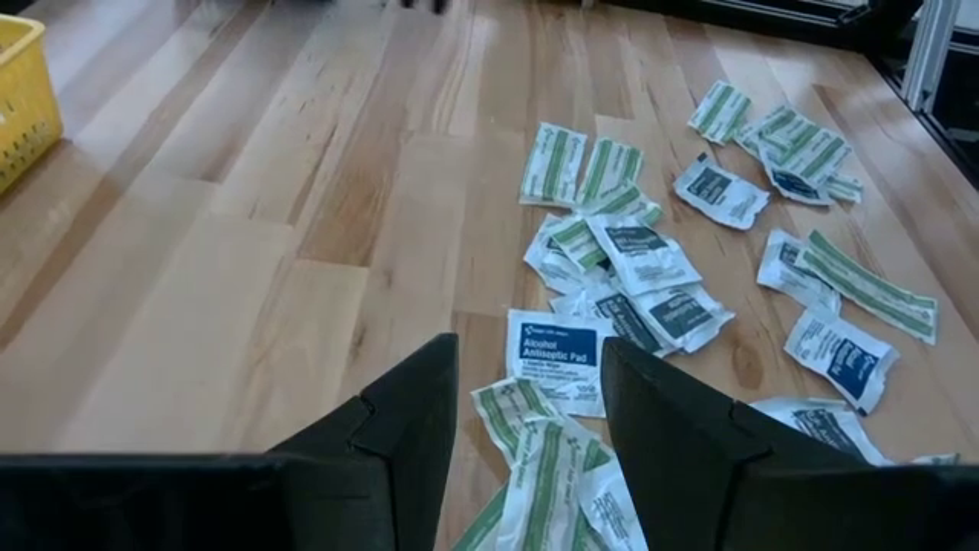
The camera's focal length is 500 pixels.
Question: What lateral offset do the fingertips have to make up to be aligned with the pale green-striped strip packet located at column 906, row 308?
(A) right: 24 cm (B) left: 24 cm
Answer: A

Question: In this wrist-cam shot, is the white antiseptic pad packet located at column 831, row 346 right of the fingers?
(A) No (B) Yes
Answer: B

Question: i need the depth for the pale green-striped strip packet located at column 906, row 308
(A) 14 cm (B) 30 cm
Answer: B

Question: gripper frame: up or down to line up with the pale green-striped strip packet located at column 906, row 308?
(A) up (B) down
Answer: B

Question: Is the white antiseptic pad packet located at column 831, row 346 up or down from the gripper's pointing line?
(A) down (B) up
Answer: A

